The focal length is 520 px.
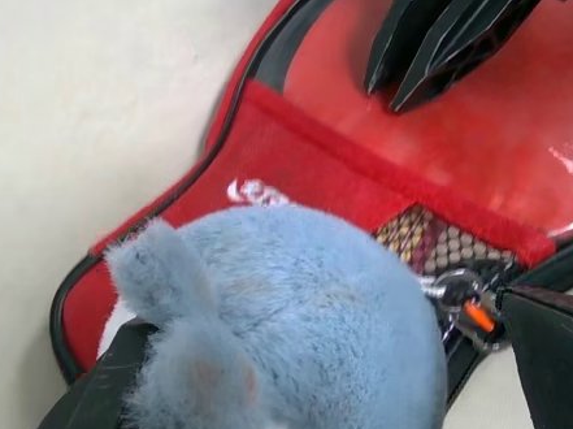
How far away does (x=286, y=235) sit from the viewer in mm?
95

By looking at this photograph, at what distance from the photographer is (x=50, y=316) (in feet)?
0.517

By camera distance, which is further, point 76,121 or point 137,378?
point 76,121

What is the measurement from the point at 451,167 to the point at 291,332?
0.114 meters

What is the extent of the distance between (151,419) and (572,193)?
153 mm

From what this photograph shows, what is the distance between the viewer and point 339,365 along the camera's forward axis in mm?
77

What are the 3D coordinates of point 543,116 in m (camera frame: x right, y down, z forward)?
(0.092, -0.035, 0.181)

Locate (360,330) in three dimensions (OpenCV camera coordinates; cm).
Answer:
(1.2, 1.9, 8.2)

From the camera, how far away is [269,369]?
7.3 centimetres

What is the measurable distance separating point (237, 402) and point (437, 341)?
4.6cm

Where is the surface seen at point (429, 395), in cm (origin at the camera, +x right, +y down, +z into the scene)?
(2.5, 3.2, 8.7)

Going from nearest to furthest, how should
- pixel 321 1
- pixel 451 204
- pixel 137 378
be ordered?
pixel 137 378, pixel 451 204, pixel 321 1

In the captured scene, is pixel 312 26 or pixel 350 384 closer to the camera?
pixel 350 384

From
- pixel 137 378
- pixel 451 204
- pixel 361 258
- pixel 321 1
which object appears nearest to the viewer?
pixel 137 378

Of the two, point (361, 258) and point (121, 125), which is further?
point (121, 125)

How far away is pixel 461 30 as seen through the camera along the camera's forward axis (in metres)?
0.165

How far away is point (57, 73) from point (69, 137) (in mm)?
32

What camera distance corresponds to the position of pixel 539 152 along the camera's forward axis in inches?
6.83

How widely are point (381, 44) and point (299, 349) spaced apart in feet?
0.455

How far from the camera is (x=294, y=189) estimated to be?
0.173 m

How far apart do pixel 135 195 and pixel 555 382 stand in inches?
5.77

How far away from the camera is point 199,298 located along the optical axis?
80 mm

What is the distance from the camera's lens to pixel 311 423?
0.073 m
